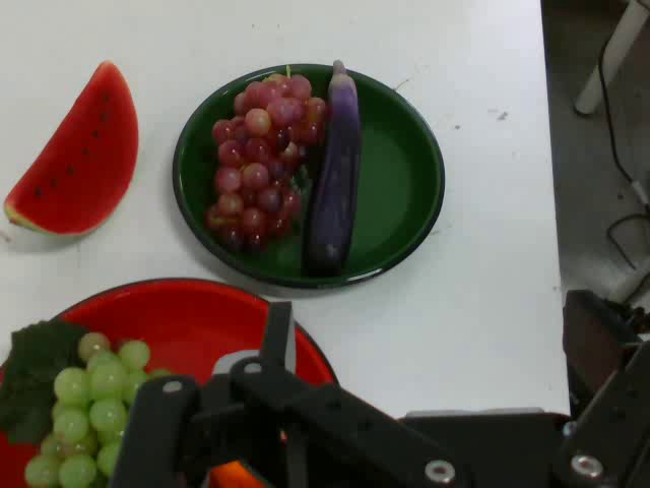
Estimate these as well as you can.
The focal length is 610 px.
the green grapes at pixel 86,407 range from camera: 37.8 cm
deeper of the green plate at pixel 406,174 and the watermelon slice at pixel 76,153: The green plate
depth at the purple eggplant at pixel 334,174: 47.7 cm
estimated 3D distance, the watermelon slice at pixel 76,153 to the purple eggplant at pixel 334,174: 19.0 cm
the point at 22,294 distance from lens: 45.8 cm
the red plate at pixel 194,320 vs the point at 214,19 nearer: The red plate at pixel 194,320
